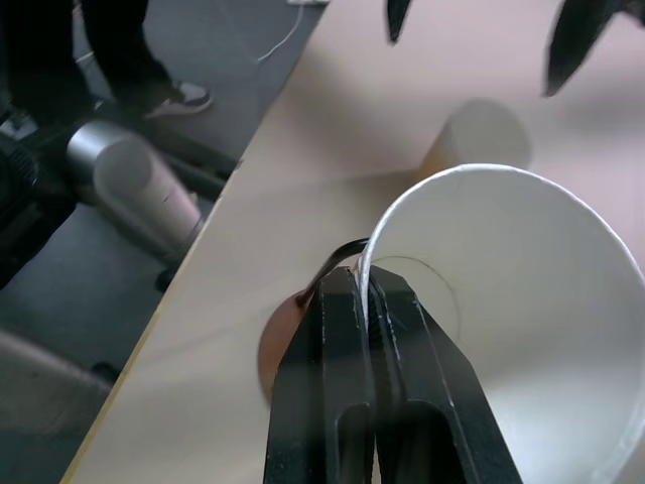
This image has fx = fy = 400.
Looking at this photo, is the point at column 603, row 326 or the point at column 75, row 145 farther from where the picture was taken?
Answer:
Probably the point at column 75, row 145.
What distance is there between the point at column 603, row 326 and the point at column 600, row 248, in millimetres?
Answer:
About 19 mm.
Between the point at column 600, row 248 and the point at column 257, row 286, which is nearer the lens?
Answer:
The point at column 600, row 248 sits closer.
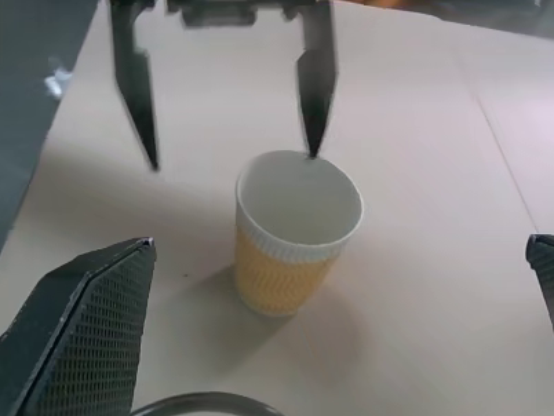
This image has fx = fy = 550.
Looking at this photo, is the point at column 182, row 343 or the point at column 117, row 254 farther from where the picture was taken?
Answer:
Probably the point at column 182, row 343.
What distance is there between the point at column 270, row 338 and the point at column 261, row 289, in millimetres?
Answer:
About 32 mm.
Between the point at column 47, row 285 and the point at column 261, row 289, which is nearer the lens?
Answer:
The point at column 47, row 285 sits closer.
